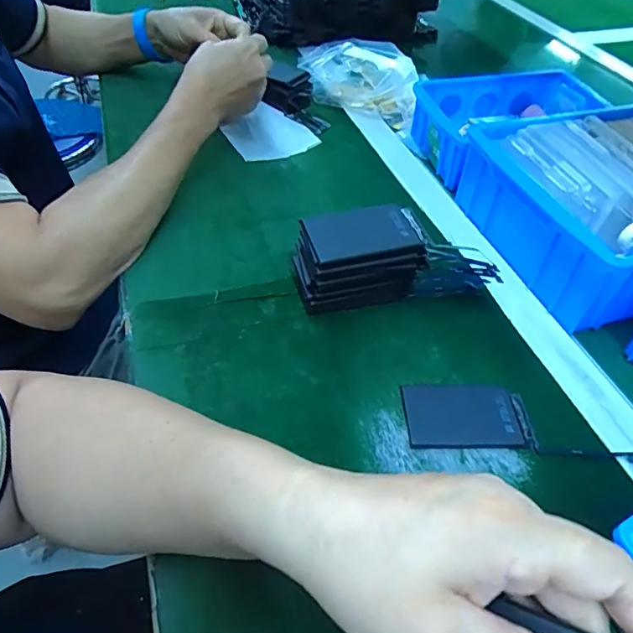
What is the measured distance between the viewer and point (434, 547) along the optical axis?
0.154 meters

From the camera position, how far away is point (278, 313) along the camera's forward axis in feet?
1.310

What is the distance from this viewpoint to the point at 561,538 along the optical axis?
0.155 metres

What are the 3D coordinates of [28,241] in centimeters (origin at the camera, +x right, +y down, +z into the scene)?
(-21.6, -5.6, 36.5)

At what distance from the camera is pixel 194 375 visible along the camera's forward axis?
1.165 ft

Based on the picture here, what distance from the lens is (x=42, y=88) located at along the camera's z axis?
1.906 meters

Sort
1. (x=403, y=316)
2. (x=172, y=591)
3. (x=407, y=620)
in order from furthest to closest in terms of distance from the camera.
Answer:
(x=403, y=316) > (x=172, y=591) > (x=407, y=620)

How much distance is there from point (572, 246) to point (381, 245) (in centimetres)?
14.8

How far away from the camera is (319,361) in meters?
0.365

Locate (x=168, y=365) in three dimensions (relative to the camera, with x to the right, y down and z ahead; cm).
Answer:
(-10.9, 3.6, 36.1)

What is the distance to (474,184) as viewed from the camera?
0.476 m

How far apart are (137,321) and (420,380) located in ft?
0.734

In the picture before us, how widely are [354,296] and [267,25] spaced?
555mm

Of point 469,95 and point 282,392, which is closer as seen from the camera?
point 282,392

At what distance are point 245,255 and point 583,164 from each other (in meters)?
0.306

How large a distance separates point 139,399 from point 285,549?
13.2 centimetres

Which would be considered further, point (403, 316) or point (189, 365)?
point (403, 316)

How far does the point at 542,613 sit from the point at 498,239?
349 mm

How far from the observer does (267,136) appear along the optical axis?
600 millimetres

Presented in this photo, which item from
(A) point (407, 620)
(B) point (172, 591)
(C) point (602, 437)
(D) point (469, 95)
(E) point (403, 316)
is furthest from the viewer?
(D) point (469, 95)

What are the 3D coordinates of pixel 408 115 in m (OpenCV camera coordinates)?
(0.118, -0.257, 0.631)

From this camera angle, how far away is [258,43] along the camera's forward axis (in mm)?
498

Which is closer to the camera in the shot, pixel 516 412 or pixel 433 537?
pixel 433 537
